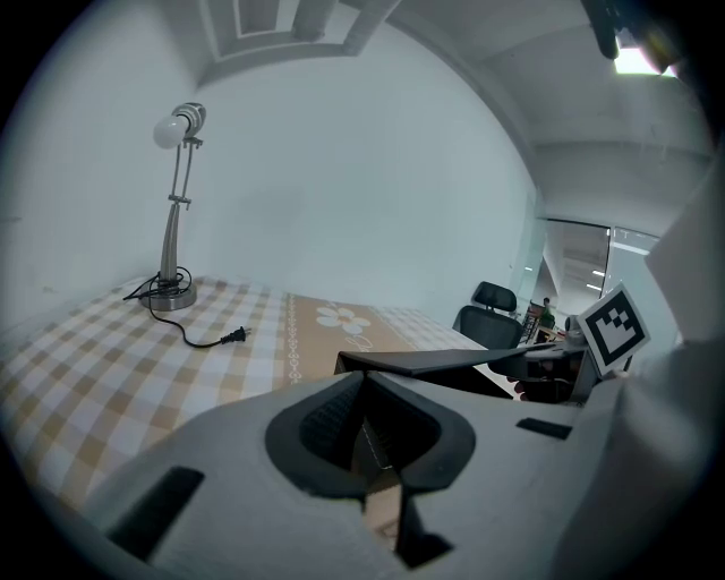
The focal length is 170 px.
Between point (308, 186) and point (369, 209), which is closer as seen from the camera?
point (308, 186)

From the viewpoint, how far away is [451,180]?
766 mm

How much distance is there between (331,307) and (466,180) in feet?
3.355

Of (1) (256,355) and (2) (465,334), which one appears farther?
(2) (465,334)

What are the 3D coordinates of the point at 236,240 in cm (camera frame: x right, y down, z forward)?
(-41.7, -15.8, 47.8)

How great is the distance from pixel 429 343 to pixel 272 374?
1.457 ft

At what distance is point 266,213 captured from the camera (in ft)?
1.628

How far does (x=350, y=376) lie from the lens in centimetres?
9.8

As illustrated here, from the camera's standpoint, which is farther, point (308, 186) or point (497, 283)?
point (497, 283)

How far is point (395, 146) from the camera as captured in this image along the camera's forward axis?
59.9 cm

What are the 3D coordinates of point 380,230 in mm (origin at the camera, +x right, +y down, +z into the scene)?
(72, -239, 680)

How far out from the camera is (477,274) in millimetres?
1072

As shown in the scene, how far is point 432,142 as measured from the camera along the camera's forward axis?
25.87 inches

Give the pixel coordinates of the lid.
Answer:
(453, 364)

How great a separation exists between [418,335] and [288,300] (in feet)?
1.477

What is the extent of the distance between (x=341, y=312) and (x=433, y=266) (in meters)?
0.565

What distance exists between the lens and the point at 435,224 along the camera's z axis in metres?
0.792

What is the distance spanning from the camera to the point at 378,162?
59.4 centimetres
